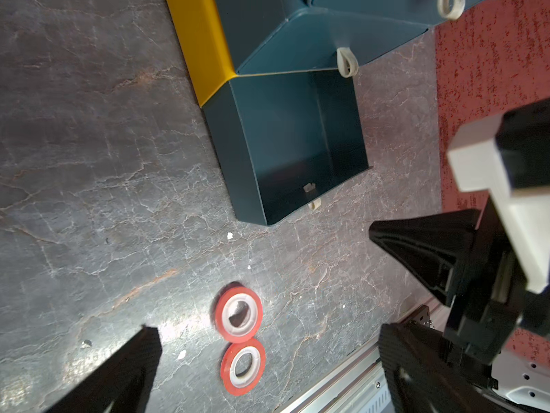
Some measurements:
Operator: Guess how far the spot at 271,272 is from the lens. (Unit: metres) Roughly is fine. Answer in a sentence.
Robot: The spot at 271,272 lies at roughly 0.29 m from the camera.
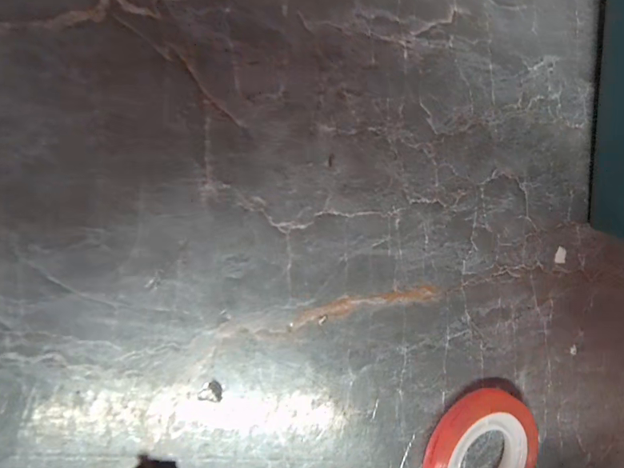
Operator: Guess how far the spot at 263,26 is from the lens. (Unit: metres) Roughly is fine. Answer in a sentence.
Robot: The spot at 263,26 lies at roughly 0.16 m from the camera.
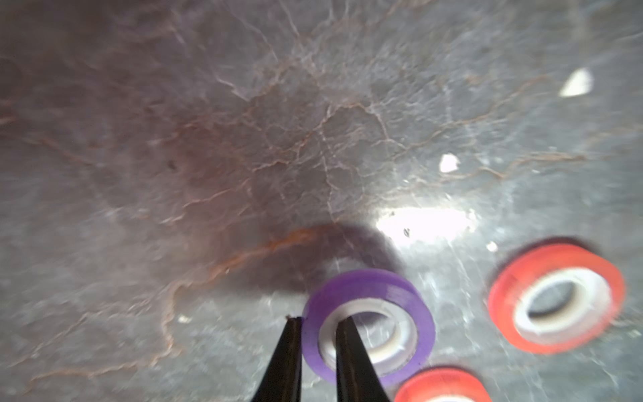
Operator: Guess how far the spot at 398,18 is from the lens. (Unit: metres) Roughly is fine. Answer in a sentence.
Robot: The spot at 398,18 lies at roughly 0.07 m from the camera.
